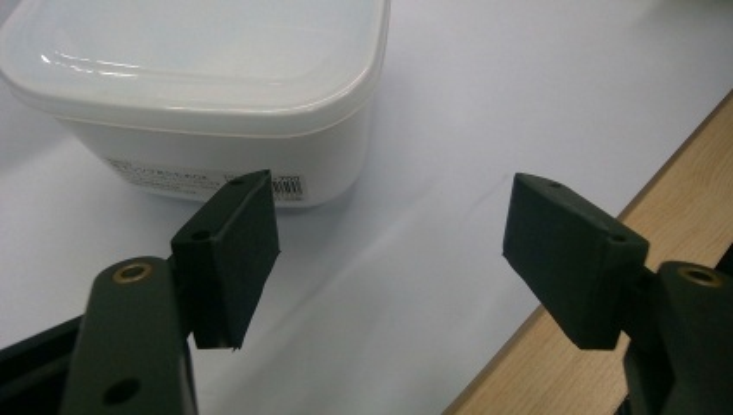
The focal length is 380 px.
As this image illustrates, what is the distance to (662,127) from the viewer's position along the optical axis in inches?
7.28

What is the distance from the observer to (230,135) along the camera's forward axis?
0.10 metres

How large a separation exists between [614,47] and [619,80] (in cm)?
2.7

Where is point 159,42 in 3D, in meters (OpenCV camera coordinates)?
(-0.060, -0.048, 0.108)

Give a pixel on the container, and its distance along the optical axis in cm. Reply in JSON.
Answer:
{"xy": [208, 95], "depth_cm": 9.9}

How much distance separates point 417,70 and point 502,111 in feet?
0.16

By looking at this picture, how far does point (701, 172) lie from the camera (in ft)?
0.63

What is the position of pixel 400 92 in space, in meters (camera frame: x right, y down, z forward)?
(0.017, -0.058, 0.188)

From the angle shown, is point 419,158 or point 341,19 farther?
point 419,158

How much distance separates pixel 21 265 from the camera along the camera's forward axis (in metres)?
0.14

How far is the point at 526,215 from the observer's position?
9.7cm

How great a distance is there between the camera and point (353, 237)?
150 mm

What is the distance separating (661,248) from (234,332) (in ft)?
0.61

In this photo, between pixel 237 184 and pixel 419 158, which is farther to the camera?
pixel 419 158

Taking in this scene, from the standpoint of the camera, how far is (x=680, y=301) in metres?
0.06

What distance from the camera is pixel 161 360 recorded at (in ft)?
0.17

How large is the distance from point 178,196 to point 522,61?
18.4 cm

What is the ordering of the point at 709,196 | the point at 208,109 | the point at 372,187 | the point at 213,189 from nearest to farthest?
the point at 208,109, the point at 213,189, the point at 372,187, the point at 709,196
